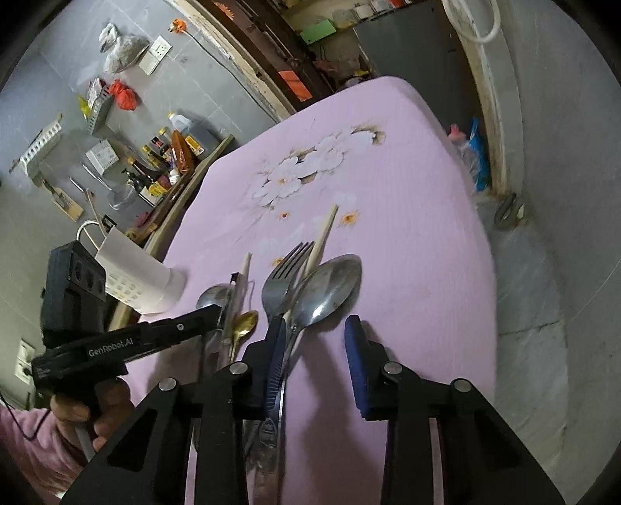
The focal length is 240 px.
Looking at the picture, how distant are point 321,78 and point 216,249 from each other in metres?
1.530

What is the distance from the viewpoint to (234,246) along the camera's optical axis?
253 millimetres

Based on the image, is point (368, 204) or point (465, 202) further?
point (368, 204)

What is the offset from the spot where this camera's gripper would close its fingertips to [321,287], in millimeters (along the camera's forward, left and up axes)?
(9, -4, 22)

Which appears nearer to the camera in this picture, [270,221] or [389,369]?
[389,369]

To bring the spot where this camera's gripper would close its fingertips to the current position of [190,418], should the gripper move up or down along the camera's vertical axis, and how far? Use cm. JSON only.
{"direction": "down", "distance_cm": 1.8}

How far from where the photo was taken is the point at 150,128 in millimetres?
777

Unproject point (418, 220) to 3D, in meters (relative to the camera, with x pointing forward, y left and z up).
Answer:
(0.138, -0.067, 0.026)

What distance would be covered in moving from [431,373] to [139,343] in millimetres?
159

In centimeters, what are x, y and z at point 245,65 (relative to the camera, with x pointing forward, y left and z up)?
(57.2, 22.3, 65.6)

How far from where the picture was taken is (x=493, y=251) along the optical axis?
0.747 meters

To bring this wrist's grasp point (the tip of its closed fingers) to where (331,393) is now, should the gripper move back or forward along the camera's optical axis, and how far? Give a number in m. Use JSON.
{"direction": "back", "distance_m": 0.021}

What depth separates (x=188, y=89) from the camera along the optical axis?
632 mm

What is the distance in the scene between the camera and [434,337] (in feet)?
0.320

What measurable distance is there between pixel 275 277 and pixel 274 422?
97 millimetres

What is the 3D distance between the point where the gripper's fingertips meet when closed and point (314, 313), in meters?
0.008

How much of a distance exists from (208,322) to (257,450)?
104 mm

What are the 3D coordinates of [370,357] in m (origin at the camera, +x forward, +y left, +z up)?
(0.087, -0.023, -0.038)

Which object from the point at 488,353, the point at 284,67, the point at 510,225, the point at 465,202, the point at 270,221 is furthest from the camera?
the point at 284,67

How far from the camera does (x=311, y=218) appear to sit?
19.7 cm

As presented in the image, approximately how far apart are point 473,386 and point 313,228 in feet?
0.511

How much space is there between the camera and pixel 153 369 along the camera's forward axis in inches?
8.34

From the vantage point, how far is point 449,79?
0.712 m

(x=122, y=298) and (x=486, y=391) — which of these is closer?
(x=486, y=391)

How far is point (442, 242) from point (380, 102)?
25.1cm

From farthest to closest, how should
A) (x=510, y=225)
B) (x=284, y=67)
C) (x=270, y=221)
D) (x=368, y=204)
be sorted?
1. (x=284, y=67)
2. (x=510, y=225)
3. (x=270, y=221)
4. (x=368, y=204)

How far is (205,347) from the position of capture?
17.4 centimetres
